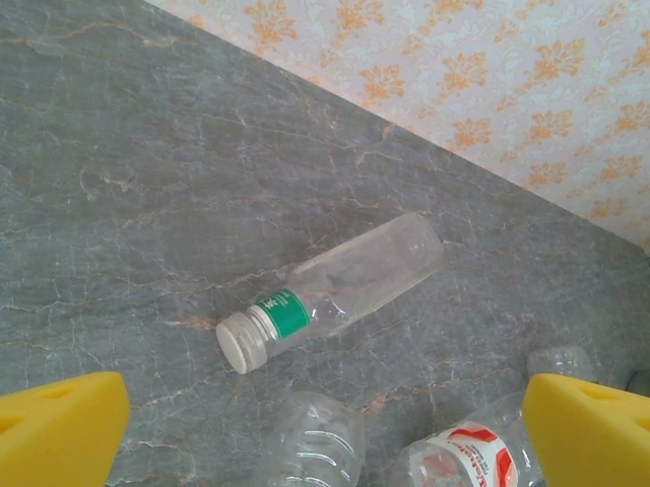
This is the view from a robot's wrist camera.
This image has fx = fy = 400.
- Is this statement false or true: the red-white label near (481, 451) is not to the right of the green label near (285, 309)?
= false
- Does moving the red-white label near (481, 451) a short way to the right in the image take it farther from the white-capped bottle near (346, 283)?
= yes
